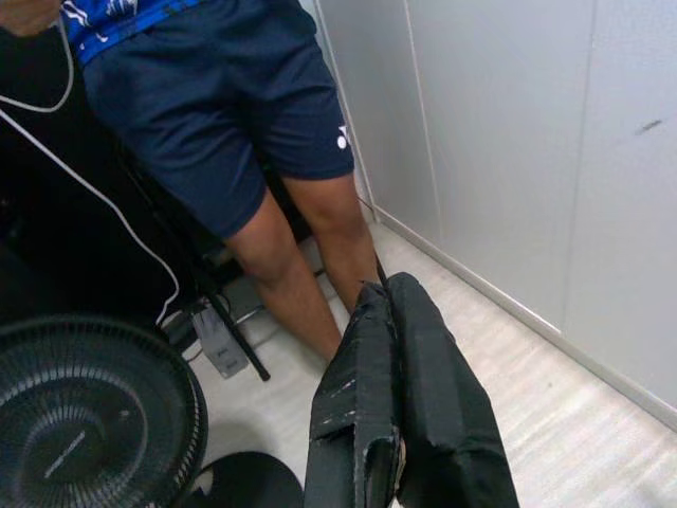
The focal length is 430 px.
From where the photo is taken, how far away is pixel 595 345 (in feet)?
2.526

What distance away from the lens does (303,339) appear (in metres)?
0.802

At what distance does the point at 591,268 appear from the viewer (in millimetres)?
675

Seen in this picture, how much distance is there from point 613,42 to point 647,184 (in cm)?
17.3

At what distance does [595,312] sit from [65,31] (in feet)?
2.921

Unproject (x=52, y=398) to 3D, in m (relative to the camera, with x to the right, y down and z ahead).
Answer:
(-0.333, 0.167, 0.494)

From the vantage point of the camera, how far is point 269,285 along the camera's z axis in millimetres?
707

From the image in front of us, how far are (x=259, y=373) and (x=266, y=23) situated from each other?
0.734 metres

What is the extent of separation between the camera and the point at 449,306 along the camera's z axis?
1044 millimetres

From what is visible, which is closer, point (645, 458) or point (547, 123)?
point (547, 123)

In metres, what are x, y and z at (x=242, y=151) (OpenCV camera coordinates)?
(-0.142, -0.144, 0.617)

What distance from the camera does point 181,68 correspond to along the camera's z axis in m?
0.546

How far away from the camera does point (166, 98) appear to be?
0.548m

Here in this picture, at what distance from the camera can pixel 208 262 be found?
0.992 m

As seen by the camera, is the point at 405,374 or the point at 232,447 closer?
the point at 405,374

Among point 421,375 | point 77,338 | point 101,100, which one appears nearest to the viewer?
point 421,375

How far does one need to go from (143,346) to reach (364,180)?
34.38 inches

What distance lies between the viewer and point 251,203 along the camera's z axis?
2.056ft

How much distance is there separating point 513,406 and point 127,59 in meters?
0.855

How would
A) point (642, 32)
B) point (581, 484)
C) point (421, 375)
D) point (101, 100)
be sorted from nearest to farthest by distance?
point (421, 375) < point (642, 32) < point (101, 100) < point (581, 484)

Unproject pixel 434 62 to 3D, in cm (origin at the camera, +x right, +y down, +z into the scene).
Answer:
(16.0, -33.2, 75.4)

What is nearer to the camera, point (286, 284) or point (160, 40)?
point (160, 40)

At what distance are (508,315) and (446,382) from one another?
98.7 cm
